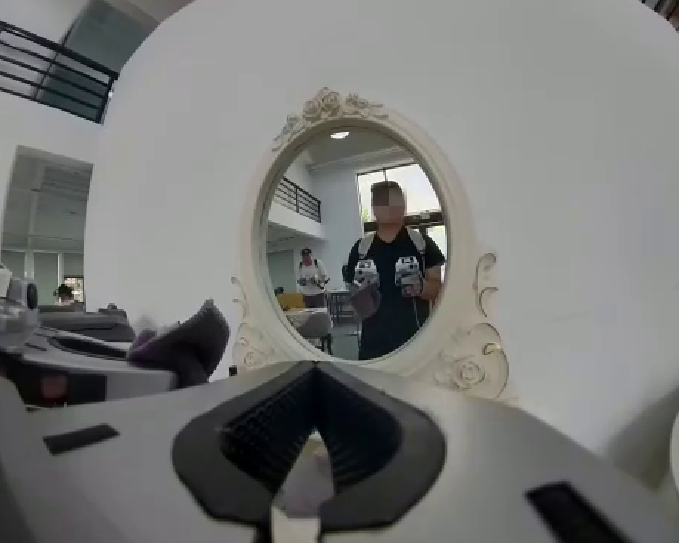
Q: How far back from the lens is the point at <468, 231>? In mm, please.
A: The range from the camera to the point at <468, 231> is 392 mm.
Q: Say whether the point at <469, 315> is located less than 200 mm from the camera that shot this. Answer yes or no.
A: No.
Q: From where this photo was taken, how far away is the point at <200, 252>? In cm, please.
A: The range from the camera to the point at <200, 252> is 59.8 cm.
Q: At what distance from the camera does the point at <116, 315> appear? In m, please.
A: From the viewpoint of this photo, the point at <116, 315> is 0.595 m away.
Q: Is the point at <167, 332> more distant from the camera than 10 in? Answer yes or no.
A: No.
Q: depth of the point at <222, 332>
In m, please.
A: The point at <222, 332> appears at a camera distance of 0.137 m.
